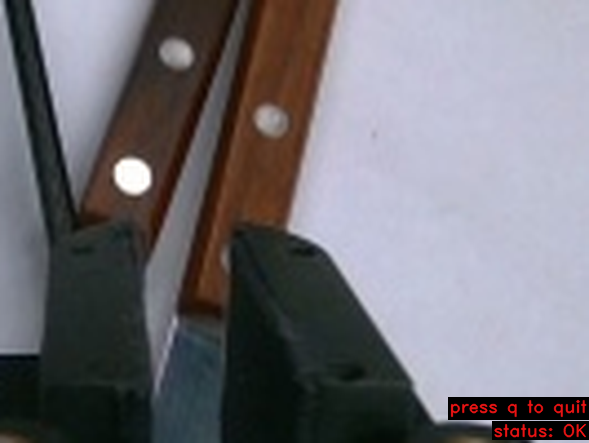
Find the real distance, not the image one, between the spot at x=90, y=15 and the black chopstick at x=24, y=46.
1.8 cm
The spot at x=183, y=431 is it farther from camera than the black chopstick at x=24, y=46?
no
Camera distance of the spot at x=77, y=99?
16.6 cm
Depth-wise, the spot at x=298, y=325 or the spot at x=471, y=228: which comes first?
the spot at x=298, y=325
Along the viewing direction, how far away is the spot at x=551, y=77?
20.4 cm
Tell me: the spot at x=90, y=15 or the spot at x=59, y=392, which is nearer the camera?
the spot at x=59, y=392
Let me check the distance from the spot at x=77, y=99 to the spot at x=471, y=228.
7.3 cm
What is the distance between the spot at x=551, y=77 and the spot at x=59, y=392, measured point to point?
15.1 cm
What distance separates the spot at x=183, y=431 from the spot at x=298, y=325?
5.8 cm
